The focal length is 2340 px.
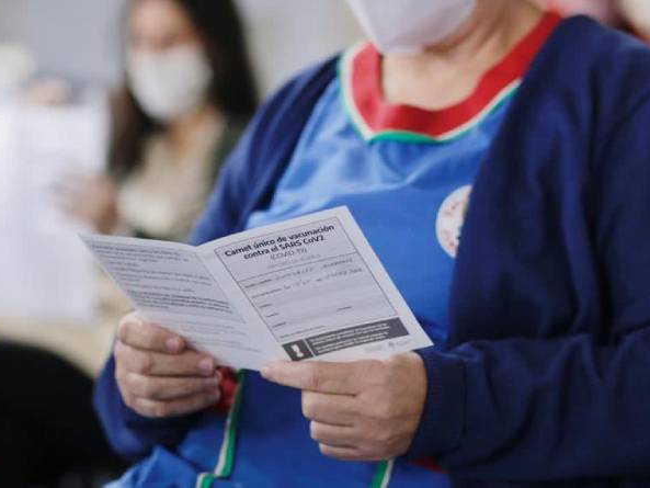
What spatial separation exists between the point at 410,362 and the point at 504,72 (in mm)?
543

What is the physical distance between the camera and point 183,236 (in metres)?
5.02

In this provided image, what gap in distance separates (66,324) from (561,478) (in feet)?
9.65

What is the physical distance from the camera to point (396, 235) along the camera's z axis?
2.51m

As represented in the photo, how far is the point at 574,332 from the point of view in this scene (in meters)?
2.38

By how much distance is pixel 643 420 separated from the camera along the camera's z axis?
2196mm

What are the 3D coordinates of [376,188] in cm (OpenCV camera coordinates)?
(6, -6, 257)

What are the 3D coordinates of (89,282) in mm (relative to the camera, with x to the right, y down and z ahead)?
(-622, 101, 6185)

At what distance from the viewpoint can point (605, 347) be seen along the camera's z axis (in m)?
2.32

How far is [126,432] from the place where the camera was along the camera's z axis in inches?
111

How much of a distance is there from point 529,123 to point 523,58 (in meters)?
0.16

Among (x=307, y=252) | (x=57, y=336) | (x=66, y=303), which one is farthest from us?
(x=66, y=303)

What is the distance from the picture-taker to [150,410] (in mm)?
2590

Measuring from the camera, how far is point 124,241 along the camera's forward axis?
2.22 m

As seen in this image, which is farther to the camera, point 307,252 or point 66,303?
point 66,303

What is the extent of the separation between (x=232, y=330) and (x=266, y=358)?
0.04 metres

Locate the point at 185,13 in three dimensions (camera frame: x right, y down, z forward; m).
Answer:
(-0.32, -0.53, 5.45)

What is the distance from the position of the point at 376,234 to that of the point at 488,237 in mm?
186

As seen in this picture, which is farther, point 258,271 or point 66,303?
point 66,303

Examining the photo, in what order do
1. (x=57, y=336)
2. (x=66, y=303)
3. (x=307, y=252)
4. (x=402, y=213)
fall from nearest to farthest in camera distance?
(x=307, y=252)
(x=402, y=213)
(x=57, y=336)
(x=66, y=303)

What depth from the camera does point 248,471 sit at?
2575 millimetres

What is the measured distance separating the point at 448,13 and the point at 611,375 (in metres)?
0.63

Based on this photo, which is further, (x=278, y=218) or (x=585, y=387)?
(x=278, y=218)
